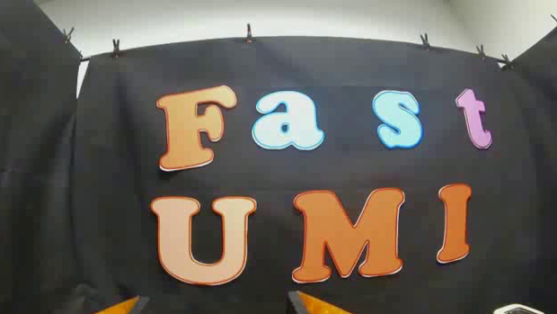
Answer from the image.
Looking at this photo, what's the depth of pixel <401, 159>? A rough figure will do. I'd estimate 34 in.
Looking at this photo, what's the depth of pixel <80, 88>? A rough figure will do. I'd estimate 33 in.
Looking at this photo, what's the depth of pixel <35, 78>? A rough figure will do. I'd estimate 23 in.
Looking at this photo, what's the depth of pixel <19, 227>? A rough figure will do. I'd estimate 18 in.
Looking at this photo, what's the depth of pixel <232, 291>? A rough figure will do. I'd estimate 29 in.
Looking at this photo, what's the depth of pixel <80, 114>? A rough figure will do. I'd estimate 32 in.
